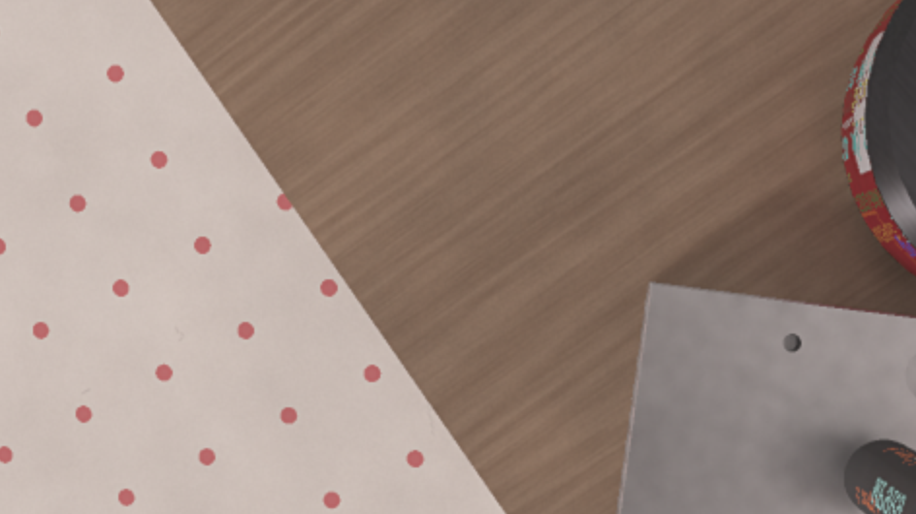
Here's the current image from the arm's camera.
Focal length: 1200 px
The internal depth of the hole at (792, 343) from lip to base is 0.7 centimetres.
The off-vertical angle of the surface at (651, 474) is 90°.
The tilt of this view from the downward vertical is 7°.
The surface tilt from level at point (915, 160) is 0°.
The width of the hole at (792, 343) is 0.4 centimetres.
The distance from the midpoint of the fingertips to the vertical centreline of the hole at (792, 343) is 6.2 centimetres.
